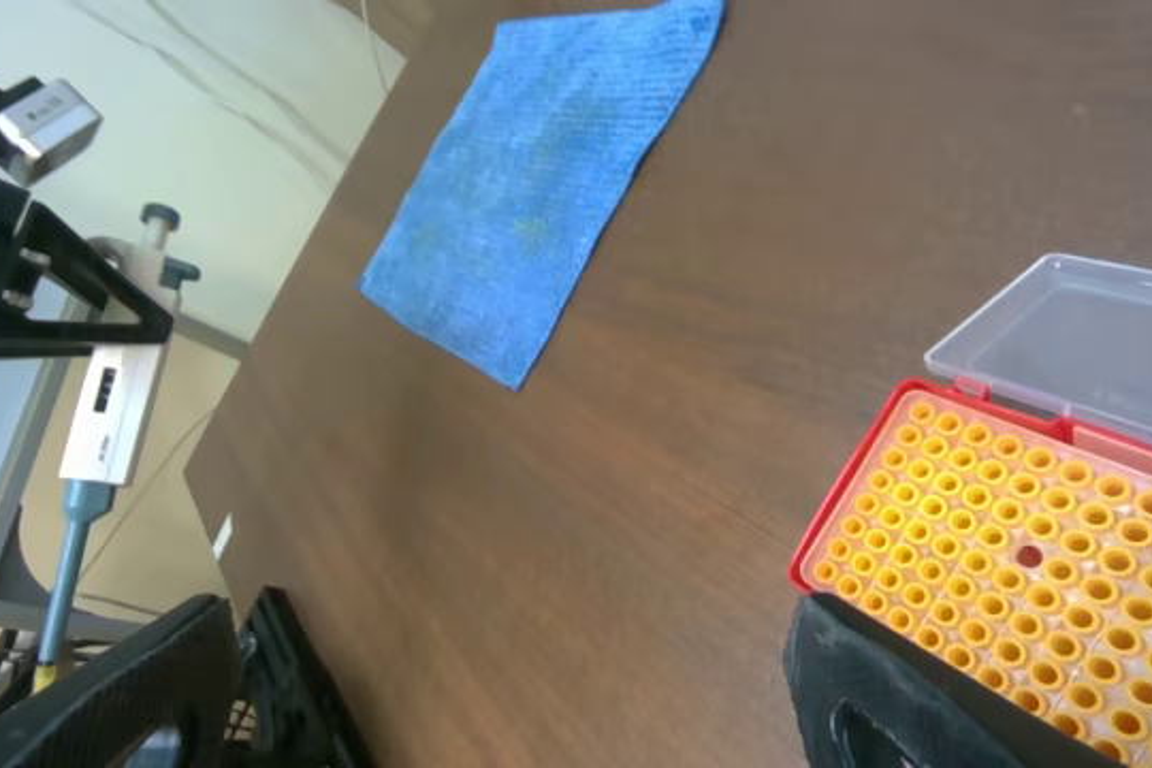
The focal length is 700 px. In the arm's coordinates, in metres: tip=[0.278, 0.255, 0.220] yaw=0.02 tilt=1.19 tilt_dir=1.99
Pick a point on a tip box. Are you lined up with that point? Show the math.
Tip box: at (1025, 577)
Spot straight below the gripper: (973, 724)
Gap right in the image ≈ 0.038 m
Gap up in the image ≈ 0.032 m
Image right, in the arm's axes = (cos(yaw), sin(yaw)) = (cos(0.02), sin(0.02)) = (1.000, 0.020)
Image up, in the arm's axes = (-sin(yaw), cos(yaw)) = (-0.020, 1.000)
Move = gap right × image right + gap up × image up = 0.038 × (1.000, 0.020) + 0.032 × (-0.020, 1.000) = (0.037, 0.033) m
Target = tip + move = (0.278, 0.255) + (0.037, 0.033) = (0.315, 0.288) m
Distance to move = √(0.037² + 0.033²) = 0.050 m
Lined up (within 0.02 m)? 0.050 ≥ 0.02, so no
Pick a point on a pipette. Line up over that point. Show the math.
Pipette: at (109, 406)
Spot straight below the gripper: (973, 724)
Gap right in the image ≈ -0.275 m
Gap up in the image ≈ 0.133 m
Image right, in the arm's axes = (cos(yaw), sin(yaw)) = (cos(0.02), sin(0.02)) = (1.000, 0.020)
Image up, in the arm's axes = (-sin(yaw), cos(yaw)) = (-0.020, 1.000)
Move = gap right × image right + gap up × image up = -0.275 × (1.000, 0.020) + 0.133 × (-0.020, 1.000) = (-0.278, 0.128) m
Target = tip + move = (0.278, 0.255) + (-0.278, 0.128) = (0.000, 0.383) m
Distance to move = √((-0.278)² + 0.128²) = 0.306 m
Lined up to begin with (within 0.02 m)? 0.306 ≥ 0.02, so no
